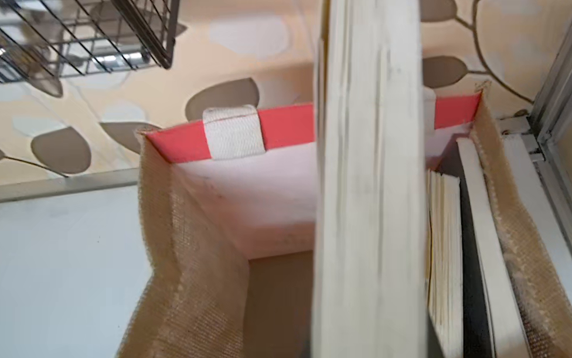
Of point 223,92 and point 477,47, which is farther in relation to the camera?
point 223,92

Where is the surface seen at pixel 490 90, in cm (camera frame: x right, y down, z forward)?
(26.7, -10.5, 46.4)

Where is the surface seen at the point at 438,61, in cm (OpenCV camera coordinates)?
(18.1, -12.8, 42.7)

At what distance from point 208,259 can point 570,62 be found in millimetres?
433

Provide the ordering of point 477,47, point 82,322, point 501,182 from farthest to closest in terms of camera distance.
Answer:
point 82,322 > point 477,47 > point 501,182

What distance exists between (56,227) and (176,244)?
34.4 centimetres

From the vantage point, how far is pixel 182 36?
412 millimetres

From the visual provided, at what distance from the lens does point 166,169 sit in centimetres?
31.8

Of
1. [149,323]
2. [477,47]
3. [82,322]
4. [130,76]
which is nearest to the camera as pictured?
[149,323]

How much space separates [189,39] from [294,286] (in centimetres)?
27.6

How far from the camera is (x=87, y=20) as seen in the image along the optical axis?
190 millimetres

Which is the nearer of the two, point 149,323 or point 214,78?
point 149,323

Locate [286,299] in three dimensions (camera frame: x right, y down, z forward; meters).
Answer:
(0.006, 0.120, 0.471)

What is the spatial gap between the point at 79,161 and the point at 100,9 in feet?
1.477

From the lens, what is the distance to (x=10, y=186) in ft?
2.093

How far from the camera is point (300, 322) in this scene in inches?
18.01

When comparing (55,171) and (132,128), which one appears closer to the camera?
(132,128)

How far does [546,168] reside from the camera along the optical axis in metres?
0.473

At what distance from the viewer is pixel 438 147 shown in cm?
30.0

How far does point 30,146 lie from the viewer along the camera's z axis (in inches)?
22.37

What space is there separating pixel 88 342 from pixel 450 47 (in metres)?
0.499

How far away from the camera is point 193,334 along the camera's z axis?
32.7cm

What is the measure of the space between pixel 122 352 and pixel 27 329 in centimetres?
34.4
